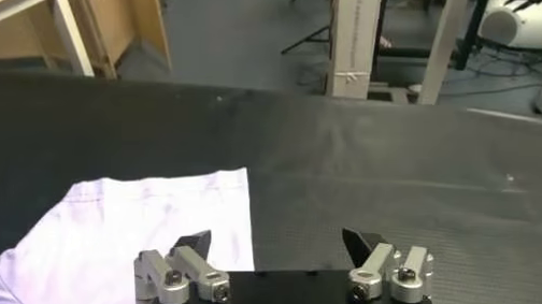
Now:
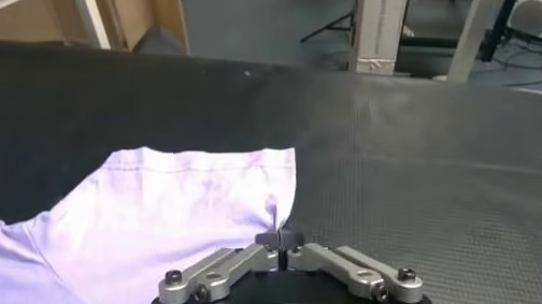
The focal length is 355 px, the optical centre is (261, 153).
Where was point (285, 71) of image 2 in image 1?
[256, 95]
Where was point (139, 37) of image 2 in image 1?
[121, 51]
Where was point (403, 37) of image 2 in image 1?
[380, 48]
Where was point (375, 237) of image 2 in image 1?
[335, 257]
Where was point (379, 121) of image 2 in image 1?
[342, 144]
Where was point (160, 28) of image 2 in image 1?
[142, 42]
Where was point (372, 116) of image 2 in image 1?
[336, 139]
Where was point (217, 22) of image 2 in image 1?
[199, 35]
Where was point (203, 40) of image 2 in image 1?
[185, 54]
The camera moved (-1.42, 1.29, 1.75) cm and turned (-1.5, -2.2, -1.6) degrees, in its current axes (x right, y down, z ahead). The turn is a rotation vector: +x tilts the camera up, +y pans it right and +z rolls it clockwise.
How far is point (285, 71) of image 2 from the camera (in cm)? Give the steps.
Match in image 1: (256, 95)
Lens distortion: small
Corrected for the turn = (256, 95) rotated by (1.5, 2.2, 1.6) degrees = (271, 85)
Shift in x = 271 - 285 = -14 px
Pixels from centre = 271 - 261 = 10 px
Depth = (focal length × move right - pixels from centre × move ahead) / shift = (355 × (-1.42) - 10 × 1.75) / (-14) = (-504.1 - 17.5) / (-14) = -521.6 / (-14) = 37.3 cm
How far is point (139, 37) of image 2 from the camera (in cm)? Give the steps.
Match in image 1: (121, 51)
Lens distortion: small
Corrected for the turn = (121, 51) rotated by (1.5, 2.2, 1.6) degrees = (138, 39)
Shift in y = 39 - 37 = 2 px, too small to triangulate
Depth by eye ≈ 211.4 cm
